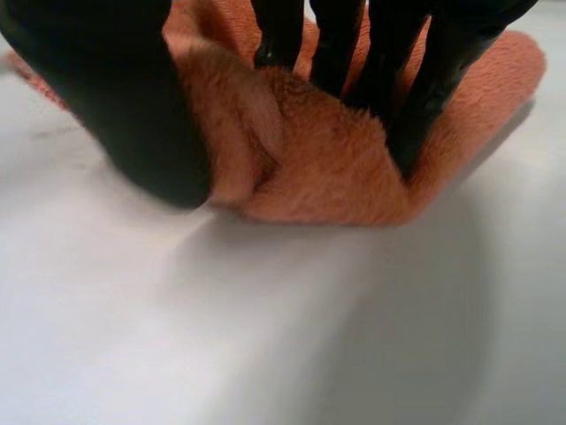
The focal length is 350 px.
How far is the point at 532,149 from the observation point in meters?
0.171

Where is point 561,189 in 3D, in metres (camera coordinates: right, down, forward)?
(0.121, -0.009, 0.149)

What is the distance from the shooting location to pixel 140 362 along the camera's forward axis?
0.386 feet

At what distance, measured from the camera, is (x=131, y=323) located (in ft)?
0.416

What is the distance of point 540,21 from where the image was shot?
1.247 feet

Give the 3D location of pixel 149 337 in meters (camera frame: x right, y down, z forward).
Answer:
(-0.046, 0.045, 0.123)

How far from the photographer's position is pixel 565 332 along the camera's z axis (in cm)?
11.1

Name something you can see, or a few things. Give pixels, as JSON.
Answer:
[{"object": "orange towel", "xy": [309, 169]}]

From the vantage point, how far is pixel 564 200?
14.3cm

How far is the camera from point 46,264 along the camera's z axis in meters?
0.148

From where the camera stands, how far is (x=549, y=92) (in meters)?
0.218
